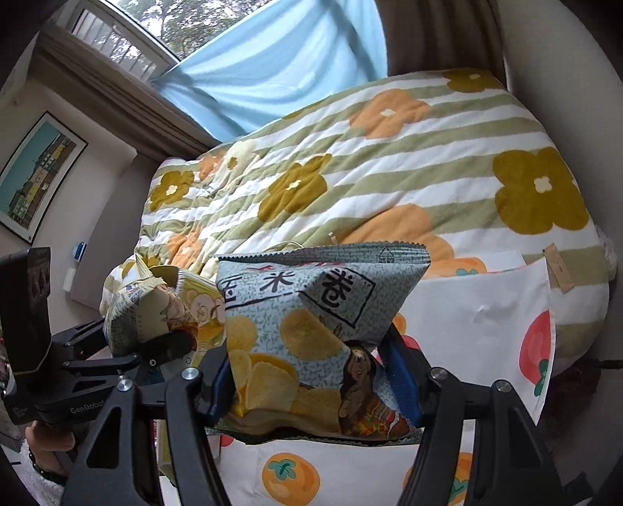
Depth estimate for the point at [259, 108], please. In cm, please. 135.4 centimetres
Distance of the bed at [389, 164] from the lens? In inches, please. 26.4 inches
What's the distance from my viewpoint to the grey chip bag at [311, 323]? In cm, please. 8.1 centimetres
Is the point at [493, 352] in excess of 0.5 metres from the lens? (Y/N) N
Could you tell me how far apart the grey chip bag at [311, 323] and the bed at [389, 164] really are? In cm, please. 72.1 centimetres
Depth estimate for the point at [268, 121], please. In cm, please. 144.1 centimetres
